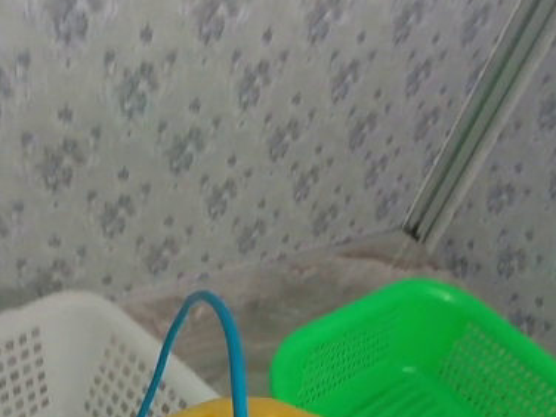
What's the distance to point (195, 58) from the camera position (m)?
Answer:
That's 0.475 metres.
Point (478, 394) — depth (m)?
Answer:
Roughly 0.578 metres.
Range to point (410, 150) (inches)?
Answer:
About 29.8 inches.
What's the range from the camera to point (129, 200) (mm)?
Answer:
Close to 525 millimetres.
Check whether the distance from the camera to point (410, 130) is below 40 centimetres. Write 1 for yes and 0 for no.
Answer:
0
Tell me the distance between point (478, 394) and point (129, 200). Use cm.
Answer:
It's about 38.4 centimetres.
